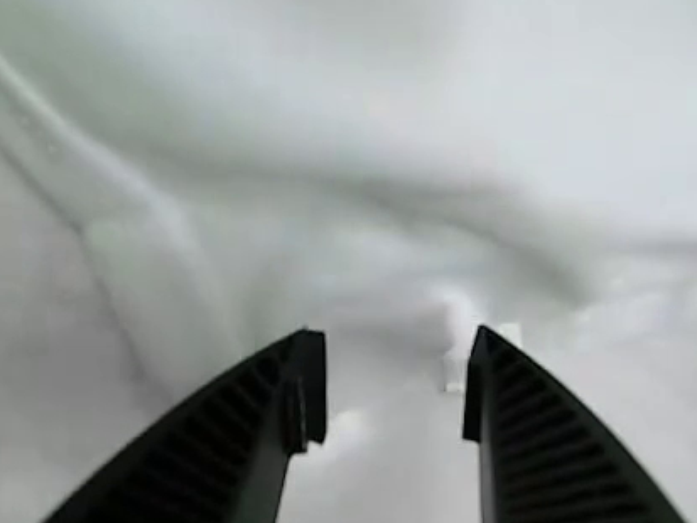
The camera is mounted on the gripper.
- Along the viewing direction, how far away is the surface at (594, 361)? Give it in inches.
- roughly 5.6 in
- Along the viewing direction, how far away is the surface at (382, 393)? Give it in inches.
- roughly 5.7 in
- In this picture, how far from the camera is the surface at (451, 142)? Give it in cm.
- roughly 12.5 cm
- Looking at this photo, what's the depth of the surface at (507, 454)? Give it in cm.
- roughly 9.8 cm
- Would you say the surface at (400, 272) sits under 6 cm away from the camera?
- no
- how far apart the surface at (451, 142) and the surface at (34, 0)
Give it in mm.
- roughly 68 mm
